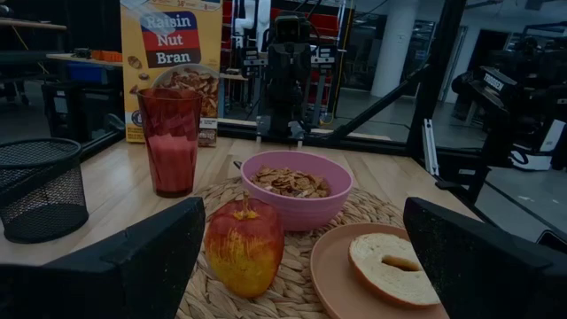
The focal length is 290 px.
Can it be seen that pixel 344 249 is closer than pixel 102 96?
Yes

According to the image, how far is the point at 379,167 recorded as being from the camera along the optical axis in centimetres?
68.5

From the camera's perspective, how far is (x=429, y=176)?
0.667 metres

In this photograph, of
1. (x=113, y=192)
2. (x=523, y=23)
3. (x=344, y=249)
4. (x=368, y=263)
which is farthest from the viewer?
(x=523, y=23)

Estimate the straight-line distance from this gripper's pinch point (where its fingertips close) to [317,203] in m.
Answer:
0.222

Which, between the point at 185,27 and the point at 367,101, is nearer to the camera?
the point at 185,27

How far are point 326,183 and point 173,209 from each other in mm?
354

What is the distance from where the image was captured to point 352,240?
0.363 meters

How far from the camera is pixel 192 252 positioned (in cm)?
9.3

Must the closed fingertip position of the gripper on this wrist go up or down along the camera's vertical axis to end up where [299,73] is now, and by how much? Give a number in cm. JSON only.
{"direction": "up", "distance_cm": 17.9}

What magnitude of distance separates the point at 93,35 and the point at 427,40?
16.947 feet

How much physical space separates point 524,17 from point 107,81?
6222 millimetres

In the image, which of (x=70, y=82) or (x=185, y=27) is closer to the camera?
(x=185, y=27)

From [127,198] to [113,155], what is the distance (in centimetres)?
19.2

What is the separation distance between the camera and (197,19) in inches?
23.49

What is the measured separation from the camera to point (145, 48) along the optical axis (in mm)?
593

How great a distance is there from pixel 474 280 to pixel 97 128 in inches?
134.81

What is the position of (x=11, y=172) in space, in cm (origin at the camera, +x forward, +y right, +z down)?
(29.6, -28.5, 1.1)

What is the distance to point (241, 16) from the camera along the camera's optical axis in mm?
2706

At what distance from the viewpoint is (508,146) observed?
769 millimetres

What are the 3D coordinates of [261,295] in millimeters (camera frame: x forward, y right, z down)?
(283, -23, 133)

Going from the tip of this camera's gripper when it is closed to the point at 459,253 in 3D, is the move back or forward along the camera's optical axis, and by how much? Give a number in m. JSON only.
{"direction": "back", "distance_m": 0.030}

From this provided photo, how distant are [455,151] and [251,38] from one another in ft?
7.870

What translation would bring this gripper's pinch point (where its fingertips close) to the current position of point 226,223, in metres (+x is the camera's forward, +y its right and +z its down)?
(0.142, -0.062, 0.035)

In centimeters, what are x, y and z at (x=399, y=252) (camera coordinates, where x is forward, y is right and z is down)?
(32.6, 13.0, 10.4)

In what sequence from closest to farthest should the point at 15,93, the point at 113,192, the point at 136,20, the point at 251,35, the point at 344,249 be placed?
1. the point at 344,249
2. the point at 113,192
3. the point at 136,20
4. the point at 251,35
5. the point at 15,93

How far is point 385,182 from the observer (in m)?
0.608
